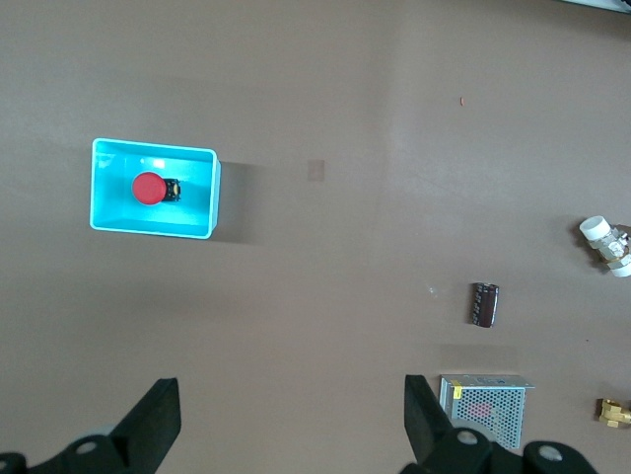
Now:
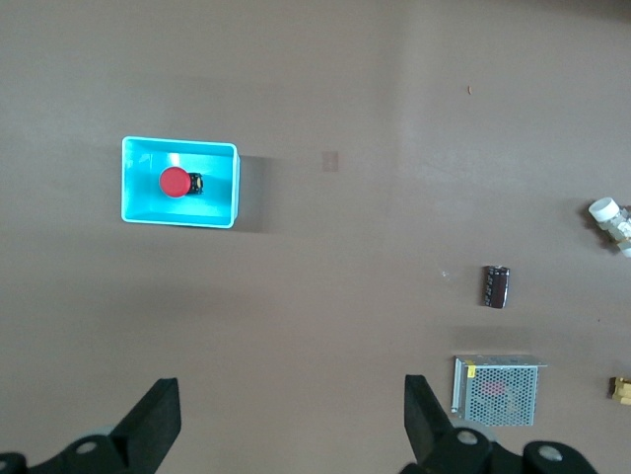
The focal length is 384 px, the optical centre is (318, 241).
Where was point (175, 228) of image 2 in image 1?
[150, 236]
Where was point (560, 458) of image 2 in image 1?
on the gripper
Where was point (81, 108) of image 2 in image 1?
[50, 105]
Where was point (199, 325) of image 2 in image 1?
[173, 339]
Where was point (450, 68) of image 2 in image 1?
[442, 78]
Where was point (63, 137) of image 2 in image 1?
[29, 136]
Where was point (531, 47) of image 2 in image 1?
[525, 60]
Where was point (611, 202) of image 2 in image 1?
[602, 221]
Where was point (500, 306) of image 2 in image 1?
[488, 325]
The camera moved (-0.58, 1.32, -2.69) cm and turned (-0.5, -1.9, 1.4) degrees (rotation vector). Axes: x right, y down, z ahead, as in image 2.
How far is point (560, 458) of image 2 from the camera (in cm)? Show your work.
Same point in image 1: it moves with the camera, so can't triangulate
Estimated depth ~ 9.2 cm
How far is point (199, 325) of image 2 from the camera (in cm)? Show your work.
Same point in image 1: (173, 339)
Lens distortion: small
Corrected for the turn = (173, 339) rotated by (0.5, 1.9, -1.4) degrees = (190, 338)
Shift in y = 338 - 325 = 13 px
Pixels from centre = 338 - 241 = 97 px
Depth = (focal length * move down - pixels from centre * move ahead) / shift = (384 * 1.32 - 97 * (-2.69)) / 13 = (506.88 - (-260.93)) / 13 = 767.81 / 13 = 59.1 cm
